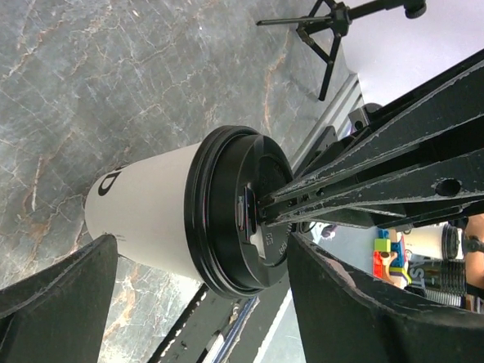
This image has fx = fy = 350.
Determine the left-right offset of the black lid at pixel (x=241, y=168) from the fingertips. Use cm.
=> 1.9 to the right
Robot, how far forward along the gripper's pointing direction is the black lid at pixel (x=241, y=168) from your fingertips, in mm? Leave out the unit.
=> 31
